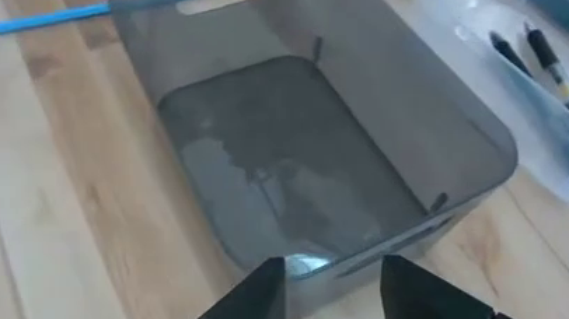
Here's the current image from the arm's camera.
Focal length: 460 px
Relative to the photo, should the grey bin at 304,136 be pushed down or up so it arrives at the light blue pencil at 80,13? up
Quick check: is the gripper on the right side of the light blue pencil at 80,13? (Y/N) Y
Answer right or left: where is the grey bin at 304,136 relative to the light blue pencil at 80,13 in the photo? right
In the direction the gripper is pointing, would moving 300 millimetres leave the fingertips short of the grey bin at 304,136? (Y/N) N
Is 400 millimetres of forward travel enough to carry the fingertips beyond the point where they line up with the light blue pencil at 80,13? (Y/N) Y
